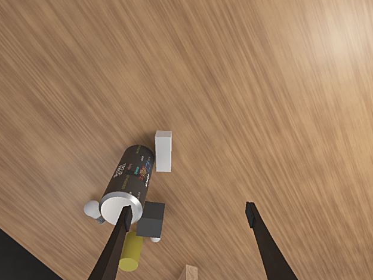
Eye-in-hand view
The block at pixel (163, 151) has a depth from the camera of 14.7 in.
The bulb at pixel (93, 211) has a depth from the camera of 16.7 in.
The can at pixel (128, 184) has a depth from the camera of 11.6 in.
